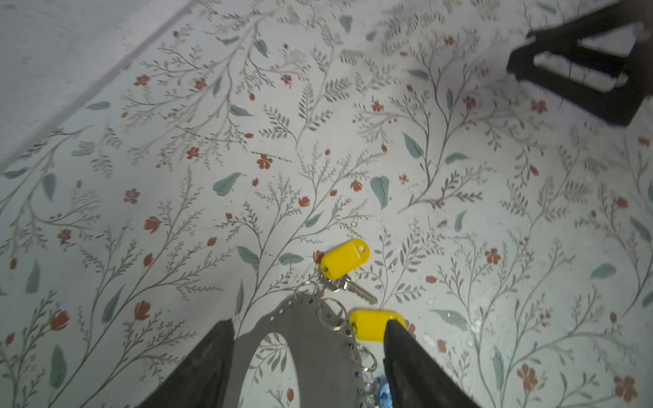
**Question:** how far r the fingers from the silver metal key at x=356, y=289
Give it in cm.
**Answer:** 12.1

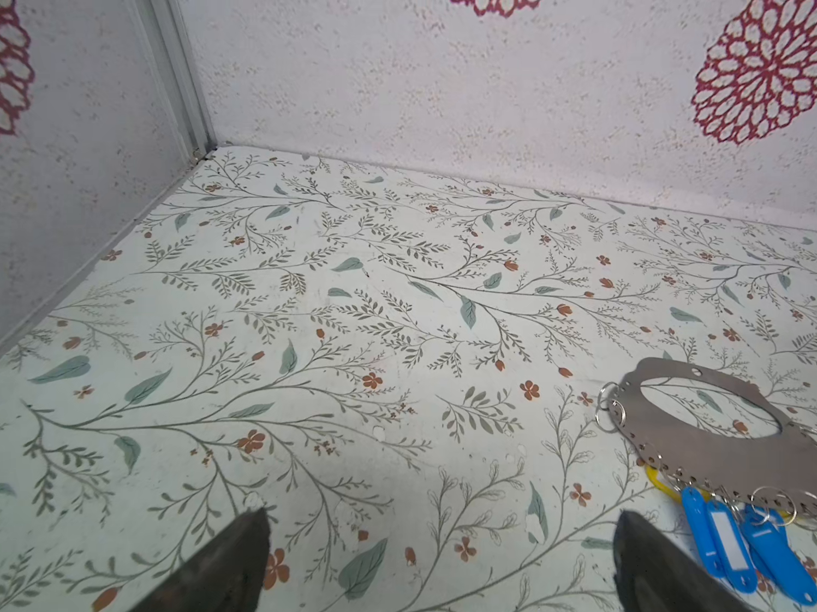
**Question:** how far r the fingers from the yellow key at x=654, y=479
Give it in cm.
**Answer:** 23.3

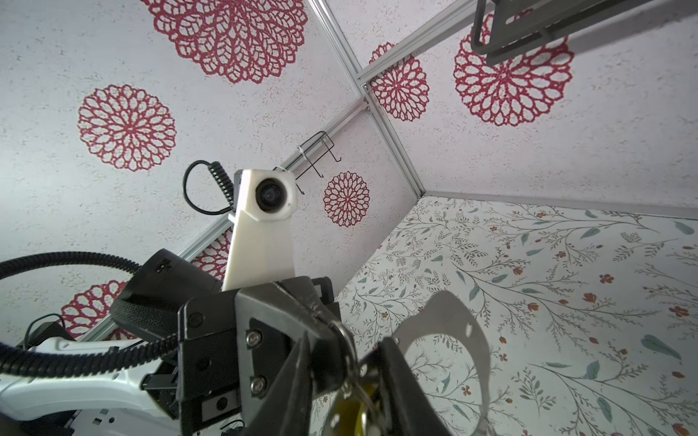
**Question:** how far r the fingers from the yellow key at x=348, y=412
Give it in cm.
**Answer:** 1.8

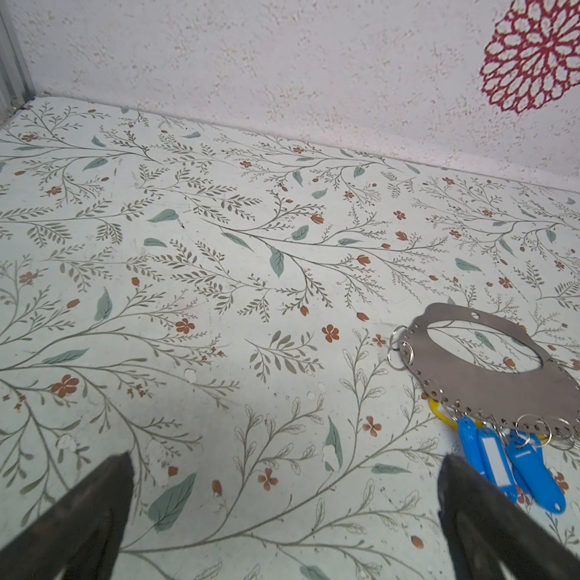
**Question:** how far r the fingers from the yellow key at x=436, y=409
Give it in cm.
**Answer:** 21.5

